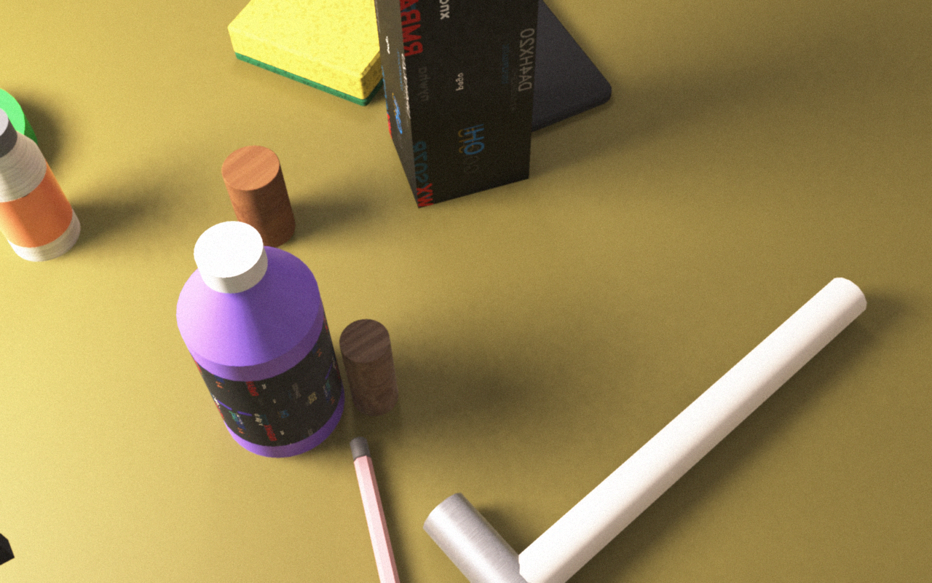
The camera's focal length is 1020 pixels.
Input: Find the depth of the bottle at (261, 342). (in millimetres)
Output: 468 millimetres.
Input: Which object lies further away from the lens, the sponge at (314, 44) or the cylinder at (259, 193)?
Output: The sponge.
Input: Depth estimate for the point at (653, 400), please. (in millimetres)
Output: 572 millimetres.
